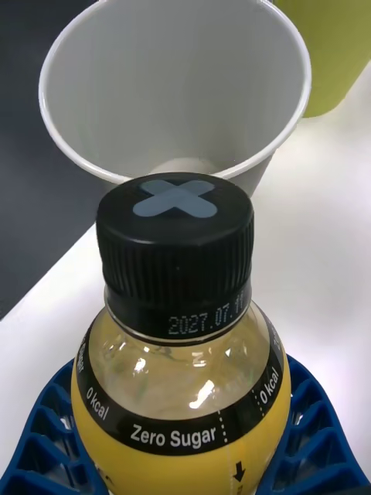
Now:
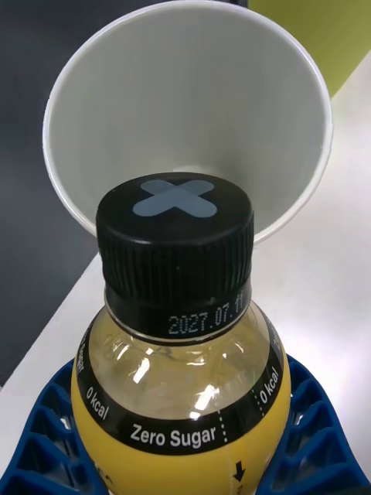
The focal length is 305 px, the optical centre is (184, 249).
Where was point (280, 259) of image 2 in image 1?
[268, 253]
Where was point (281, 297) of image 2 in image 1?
[266, 290]
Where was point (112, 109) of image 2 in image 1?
[115, 77]
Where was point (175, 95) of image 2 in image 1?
[177, 77]
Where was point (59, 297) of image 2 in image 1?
[44, 268]
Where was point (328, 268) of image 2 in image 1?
[316, 267]
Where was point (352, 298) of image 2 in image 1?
[338, 299]
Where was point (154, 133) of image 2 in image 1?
[155, 115]
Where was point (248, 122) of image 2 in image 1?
[243, 107]
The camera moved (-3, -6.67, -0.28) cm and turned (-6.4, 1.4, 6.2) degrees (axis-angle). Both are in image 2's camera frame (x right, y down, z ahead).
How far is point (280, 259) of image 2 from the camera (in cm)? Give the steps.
In image 1: (268, 253)
Lens distortion: small
Without the rotation = (268, 253) rotated by (6.4, -1.4, -6.2) degrees = (259, 210)
Shift in y = 210 − 259 = -49 px
Pixels from centre = 210 − 249 = -39 px
Depth = (focal length × move down − pixels from centre × move ahead) / shift = (305 × (-6.67) − (-39) × (-0.28)) / (-49) = (-2034.35 − 10.92) / (-49) = -2045.27 / (-49) = 41.7 cm
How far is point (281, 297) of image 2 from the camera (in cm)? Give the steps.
In image 1: (266, 290)
Lens distortion: small
Without the rotation = (266, 290) rotated by (6.4, -1.4, -6.2) degrees = (260, 247)
Shift in y = 247 − 297 = -50 px
Pixels from centre = 247 − 249 = -2 px
Depth = (focal length × move down − pixels from centre × move ahead) / shift = (305 × (-6.67) − (-2) × (-0.28)) / (-50) = (-2034.35 − 0.56) / (-50) = -2034.91 / (-50) = 40.7 cm
